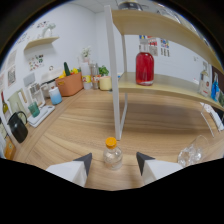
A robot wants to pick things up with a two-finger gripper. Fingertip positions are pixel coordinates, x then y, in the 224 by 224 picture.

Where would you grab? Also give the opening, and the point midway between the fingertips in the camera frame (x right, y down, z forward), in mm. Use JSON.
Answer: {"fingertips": [[97, 157], [127, 147]], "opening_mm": 58, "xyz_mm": [2, 74, 146]}

